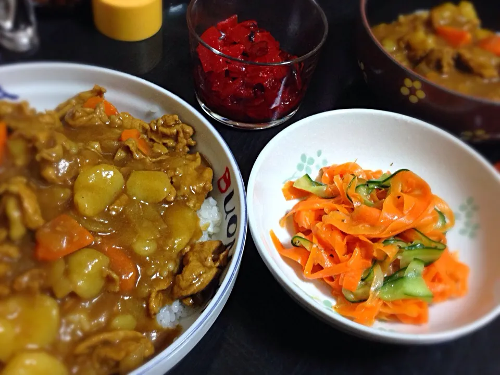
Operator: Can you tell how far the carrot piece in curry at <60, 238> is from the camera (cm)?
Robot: 27.3 centimetres
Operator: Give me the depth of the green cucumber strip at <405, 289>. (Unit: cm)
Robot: 33.2 centimetres
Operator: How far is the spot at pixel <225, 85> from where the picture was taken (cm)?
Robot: 40.2 centimetres
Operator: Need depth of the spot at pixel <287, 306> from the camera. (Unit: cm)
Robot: 34.2 centimetres
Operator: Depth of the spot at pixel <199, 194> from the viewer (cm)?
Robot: 35.8 centimetres
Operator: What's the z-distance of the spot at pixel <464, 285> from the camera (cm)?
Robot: 34.8 centimetres
